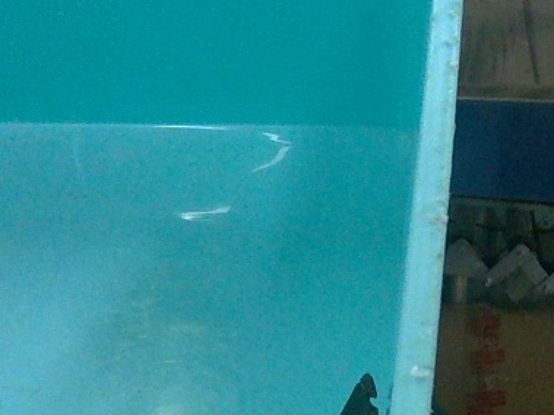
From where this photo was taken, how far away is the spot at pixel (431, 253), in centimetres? roughly 7.5 centimeters
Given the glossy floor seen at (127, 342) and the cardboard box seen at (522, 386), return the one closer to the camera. the glossy floor
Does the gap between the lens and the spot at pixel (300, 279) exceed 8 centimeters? yes
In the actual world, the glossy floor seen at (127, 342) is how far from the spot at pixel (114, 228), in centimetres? roughly 3.9 centimeters
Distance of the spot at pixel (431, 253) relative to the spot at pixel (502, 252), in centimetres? roughly 113.3 centimeters
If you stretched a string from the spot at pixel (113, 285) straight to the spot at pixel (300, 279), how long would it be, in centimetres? roughly 5.9 centimeters
